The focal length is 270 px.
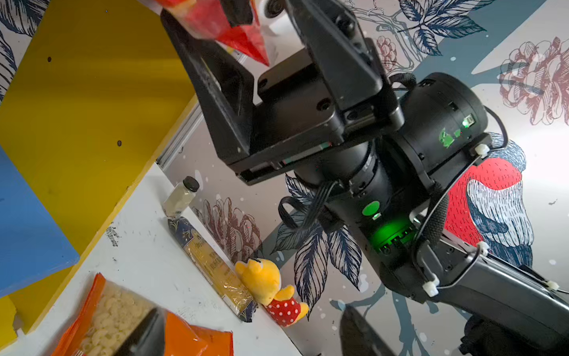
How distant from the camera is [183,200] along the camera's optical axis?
655mm

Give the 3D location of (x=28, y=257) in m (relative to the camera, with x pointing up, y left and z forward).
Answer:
(-0.072, 0.249, 0.233)

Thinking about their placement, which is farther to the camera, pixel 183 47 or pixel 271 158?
pixel 271 158

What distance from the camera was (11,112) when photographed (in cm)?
27.5

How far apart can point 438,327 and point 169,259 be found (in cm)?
63.1

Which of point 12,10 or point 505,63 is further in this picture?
point 505,63

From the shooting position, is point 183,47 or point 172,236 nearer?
point 183,47

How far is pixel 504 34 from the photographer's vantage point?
2.024 ft

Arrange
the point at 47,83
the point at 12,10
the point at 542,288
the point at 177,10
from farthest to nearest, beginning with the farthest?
the point at 12,10, the point at 542,288, the point at 47,83, the point at 177,10

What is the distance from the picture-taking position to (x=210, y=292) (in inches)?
23.69

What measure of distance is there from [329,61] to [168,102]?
0.175 meters

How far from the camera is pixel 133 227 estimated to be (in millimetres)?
554

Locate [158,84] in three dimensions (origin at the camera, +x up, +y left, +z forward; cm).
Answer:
(8.3, 12.0, 23.5)

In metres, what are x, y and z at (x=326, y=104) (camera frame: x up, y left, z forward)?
(0.036, -0.021, 0.142)

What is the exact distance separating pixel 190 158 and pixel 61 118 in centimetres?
60.6

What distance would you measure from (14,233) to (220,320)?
1.386ft

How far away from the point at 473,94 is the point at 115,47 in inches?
12.07

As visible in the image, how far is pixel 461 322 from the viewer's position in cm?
67.1

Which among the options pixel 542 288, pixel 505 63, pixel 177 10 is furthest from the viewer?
pixel 505 63

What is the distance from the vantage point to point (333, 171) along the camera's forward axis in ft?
0.581

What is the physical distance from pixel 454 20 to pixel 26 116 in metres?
0.814

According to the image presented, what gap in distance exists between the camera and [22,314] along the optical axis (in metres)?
0.301

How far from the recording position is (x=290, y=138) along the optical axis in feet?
0.462
